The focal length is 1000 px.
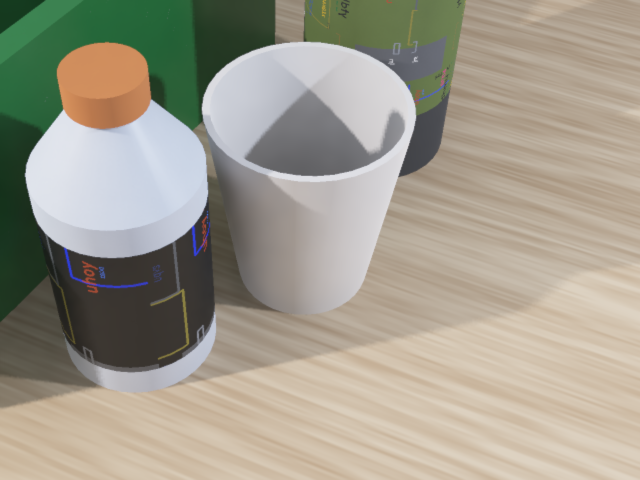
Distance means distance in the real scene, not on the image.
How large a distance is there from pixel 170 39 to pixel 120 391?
0.553 ft

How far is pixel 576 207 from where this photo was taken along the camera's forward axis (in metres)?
0.506

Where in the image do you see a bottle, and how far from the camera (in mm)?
(124,225), 347 mm

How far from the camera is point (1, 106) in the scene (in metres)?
0.385

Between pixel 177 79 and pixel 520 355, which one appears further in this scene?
pixel 177 79

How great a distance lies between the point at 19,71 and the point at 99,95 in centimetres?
7.6

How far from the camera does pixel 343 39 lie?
455mm

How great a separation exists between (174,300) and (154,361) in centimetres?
3.5

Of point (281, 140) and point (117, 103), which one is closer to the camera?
point (117, 103)

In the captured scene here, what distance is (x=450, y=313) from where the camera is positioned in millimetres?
457

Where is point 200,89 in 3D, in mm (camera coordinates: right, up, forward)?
(-62, 78, 522)

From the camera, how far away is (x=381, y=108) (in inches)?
16.87

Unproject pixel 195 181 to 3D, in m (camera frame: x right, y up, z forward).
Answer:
(-0.045, 0.021, 0.362)

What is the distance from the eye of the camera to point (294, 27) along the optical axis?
598 mm

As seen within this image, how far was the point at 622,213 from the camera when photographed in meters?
0.504

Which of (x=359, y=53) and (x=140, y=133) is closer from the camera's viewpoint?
(x=140, y=133)

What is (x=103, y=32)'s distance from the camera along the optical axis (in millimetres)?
425

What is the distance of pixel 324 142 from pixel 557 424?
16.1cm
